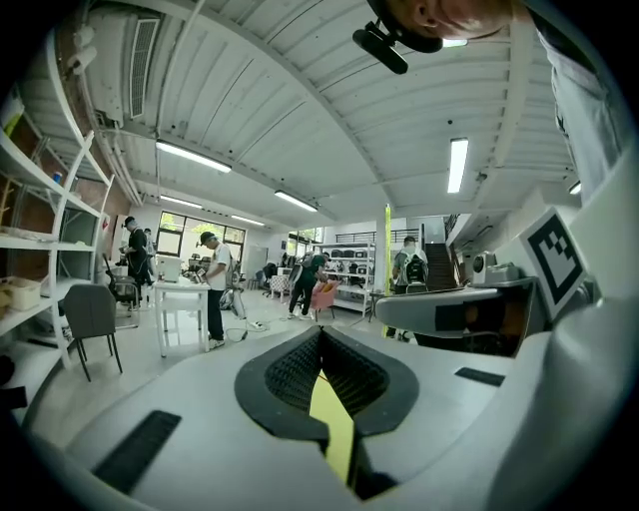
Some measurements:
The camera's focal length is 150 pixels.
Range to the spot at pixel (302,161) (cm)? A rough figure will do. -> 247 cm
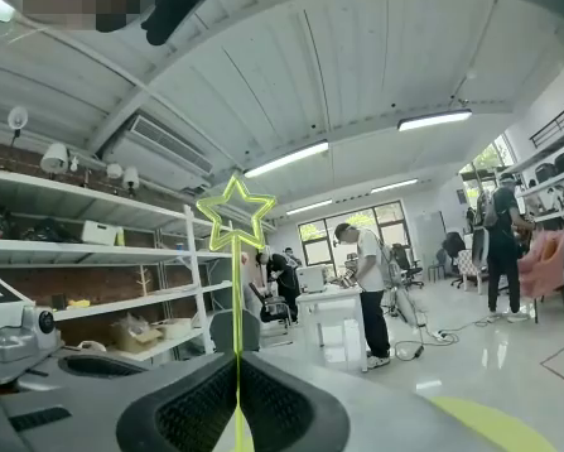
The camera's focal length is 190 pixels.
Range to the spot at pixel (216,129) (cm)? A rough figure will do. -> 229 cm
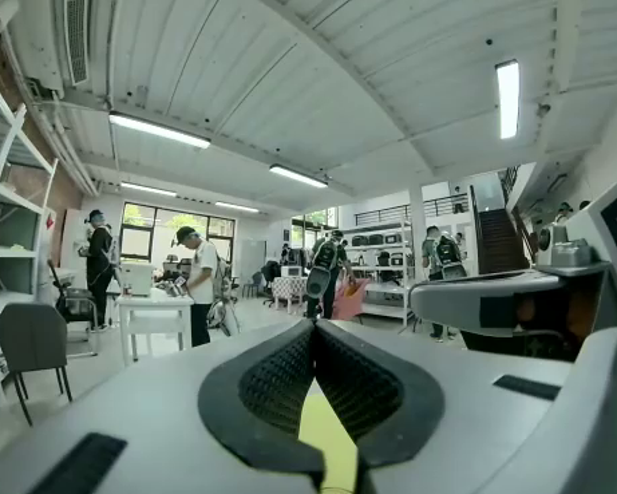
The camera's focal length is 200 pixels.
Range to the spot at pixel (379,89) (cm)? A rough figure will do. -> 175 cm
